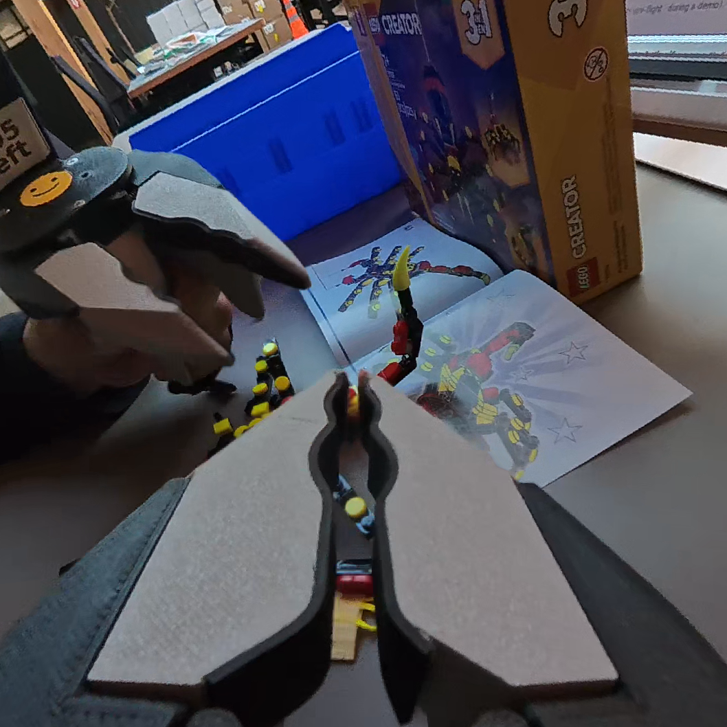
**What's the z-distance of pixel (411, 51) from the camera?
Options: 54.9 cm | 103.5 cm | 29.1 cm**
29.1 cm

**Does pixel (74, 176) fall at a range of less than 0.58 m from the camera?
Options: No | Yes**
Yes

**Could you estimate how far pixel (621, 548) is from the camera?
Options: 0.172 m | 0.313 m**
0.172 m

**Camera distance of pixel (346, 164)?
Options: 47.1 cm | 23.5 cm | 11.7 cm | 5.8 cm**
47.1 cm

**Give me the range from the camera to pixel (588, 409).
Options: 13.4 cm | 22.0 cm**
22.0 cm

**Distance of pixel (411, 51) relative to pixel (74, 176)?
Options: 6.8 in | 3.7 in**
6.8 in

